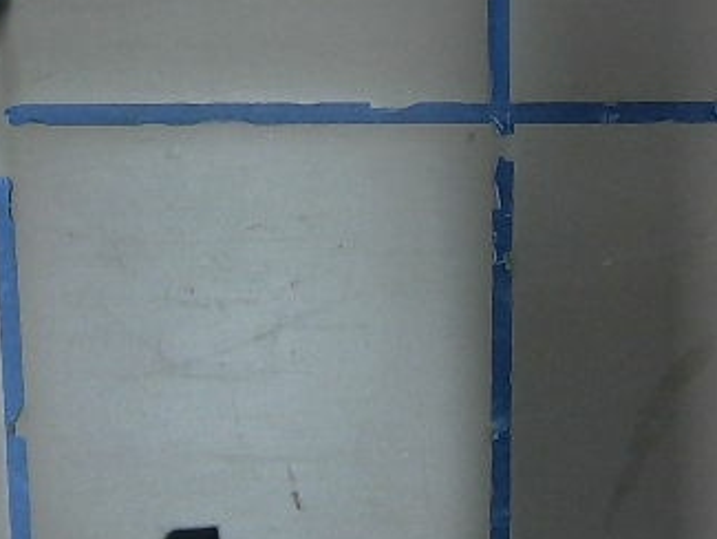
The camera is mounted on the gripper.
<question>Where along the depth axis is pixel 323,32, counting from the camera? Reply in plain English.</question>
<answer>Somewhere near 47.8 cm.</answer>
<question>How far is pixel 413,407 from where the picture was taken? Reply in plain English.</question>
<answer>51.6 cm.</answer>
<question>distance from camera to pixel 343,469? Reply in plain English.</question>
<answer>Roughly 52.6 cm.</answer>
